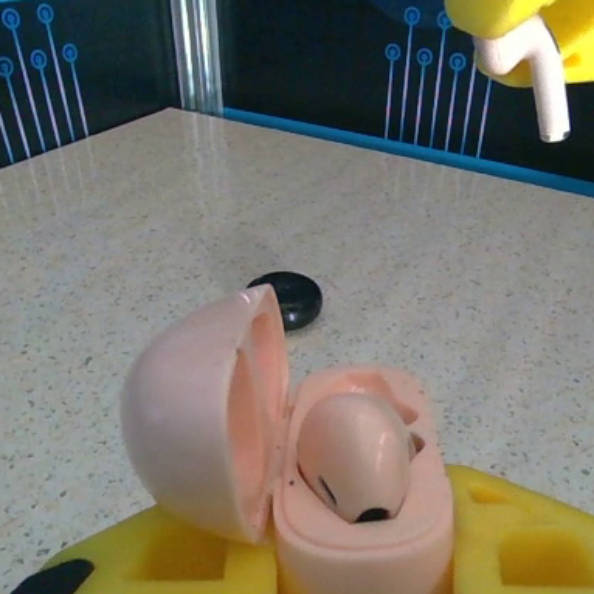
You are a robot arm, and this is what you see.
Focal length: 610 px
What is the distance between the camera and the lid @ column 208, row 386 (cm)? ~6.1 centimetres
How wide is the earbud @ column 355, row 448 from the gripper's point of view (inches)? ~0.5 inches
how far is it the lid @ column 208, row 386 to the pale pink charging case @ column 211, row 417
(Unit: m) ~0.004 metres
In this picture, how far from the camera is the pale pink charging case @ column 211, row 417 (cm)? ~5.8 centimetres
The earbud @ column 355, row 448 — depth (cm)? ~6.4 centimetres
